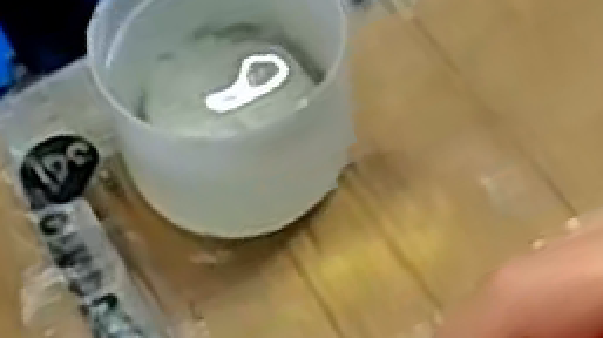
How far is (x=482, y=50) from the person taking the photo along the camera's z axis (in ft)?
1.887

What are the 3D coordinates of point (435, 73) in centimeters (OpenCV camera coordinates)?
(5.7, -4.1, 57.1)

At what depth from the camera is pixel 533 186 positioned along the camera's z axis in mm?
542

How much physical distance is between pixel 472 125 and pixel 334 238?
7.9cm

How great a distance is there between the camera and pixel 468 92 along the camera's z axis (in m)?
0.569

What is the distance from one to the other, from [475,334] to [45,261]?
0.308 metres

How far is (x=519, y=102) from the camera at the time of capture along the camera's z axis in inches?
22.31

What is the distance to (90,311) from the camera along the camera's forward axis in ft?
1.747

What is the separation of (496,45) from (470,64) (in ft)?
0.048

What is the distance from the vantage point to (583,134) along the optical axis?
556 mm

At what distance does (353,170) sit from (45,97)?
5.56 inches

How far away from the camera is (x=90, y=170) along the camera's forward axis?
56.4 centimetres

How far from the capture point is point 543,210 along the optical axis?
0.533 metres

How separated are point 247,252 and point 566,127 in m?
0.144

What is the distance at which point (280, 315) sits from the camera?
1.726 feet

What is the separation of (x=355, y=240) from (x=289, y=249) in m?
0.027

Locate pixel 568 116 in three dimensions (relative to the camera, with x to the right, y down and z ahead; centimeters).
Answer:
(11.2, -2.2, 56.1)

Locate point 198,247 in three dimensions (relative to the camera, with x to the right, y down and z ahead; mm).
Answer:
(-42, 32, 539)
